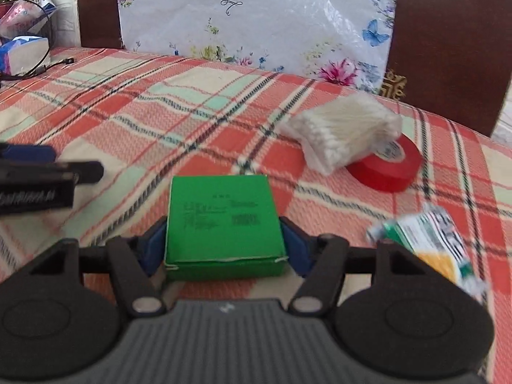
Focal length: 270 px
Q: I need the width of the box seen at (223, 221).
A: The estimated width of the box seen at (223, 221) is 0.05 m.
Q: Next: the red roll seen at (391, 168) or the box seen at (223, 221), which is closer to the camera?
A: Comparing the red roll seen at (391, 168) and the box seen at (223, 221), the smaller distance from the camera belongs to the box.
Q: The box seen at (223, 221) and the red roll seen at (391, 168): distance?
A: The segment joining the box seen at (223, 221) and the red roll seen at (391, 168) has a length of 0.14 m.
